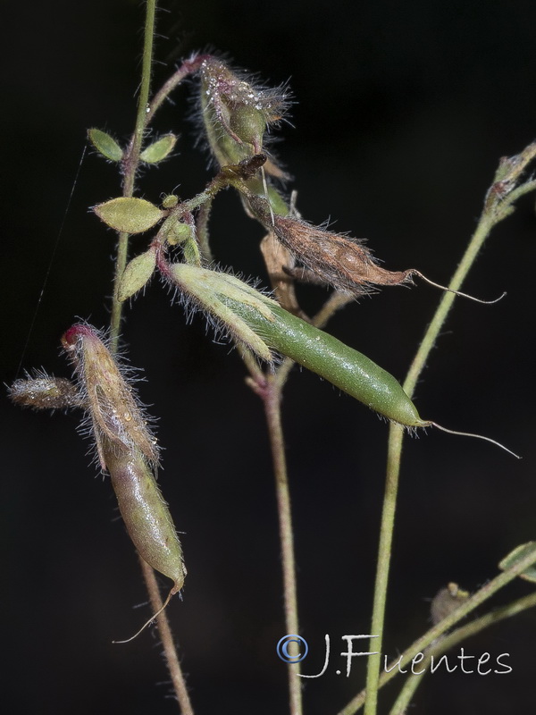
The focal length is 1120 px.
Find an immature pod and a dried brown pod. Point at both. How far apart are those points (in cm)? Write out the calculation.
Immature pod: pixel (299, 344), depth ≈ 7.2 cm
Dried brown pod: pixel (333, 255), depth ≈ 7.3 cm
Offset across the image ≈ 0.6 cm
Depth offset = 7.3 - 7.2 = 0.1 cm
Distance = √(offset across the image² + depth offset²) = √(0.6² + 0.1²) = 0.6 cm
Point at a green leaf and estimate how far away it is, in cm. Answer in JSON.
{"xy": [129, 214], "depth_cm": 7.2}
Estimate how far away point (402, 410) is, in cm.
7.2
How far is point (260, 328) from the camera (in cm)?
7.2
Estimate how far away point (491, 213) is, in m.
0.087
